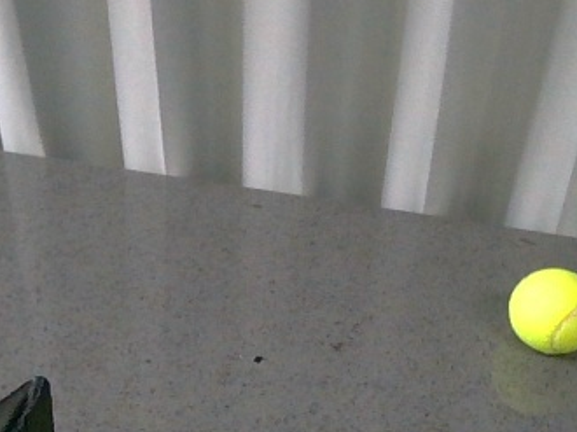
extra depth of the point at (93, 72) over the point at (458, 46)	0.110 m
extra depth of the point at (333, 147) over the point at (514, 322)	0.187 m
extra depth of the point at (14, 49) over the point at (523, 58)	0.109 m
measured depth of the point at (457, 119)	0.684 m
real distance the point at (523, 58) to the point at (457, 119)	0.080 m
